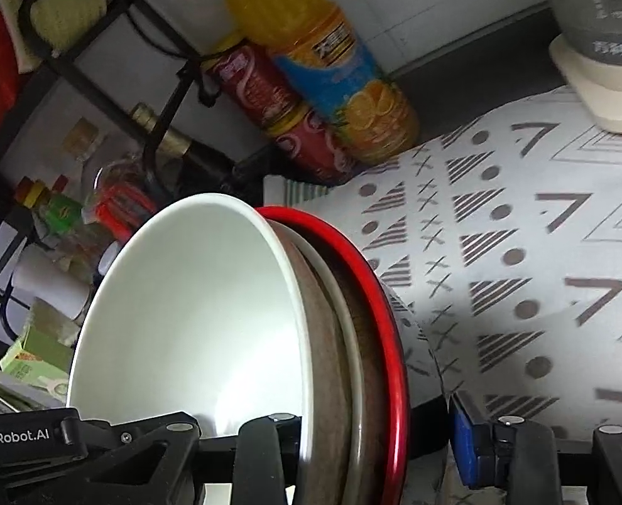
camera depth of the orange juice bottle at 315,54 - 37.8 cm.
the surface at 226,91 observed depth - 44.6 cm.
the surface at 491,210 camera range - 34.7 cm.
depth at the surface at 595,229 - 27.7 cm.
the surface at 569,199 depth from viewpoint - 30.5 cm.
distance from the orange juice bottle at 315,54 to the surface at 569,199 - 23.9 cm.
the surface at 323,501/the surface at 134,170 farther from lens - The surface at 134,170.
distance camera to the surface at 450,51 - 44.5 cm.
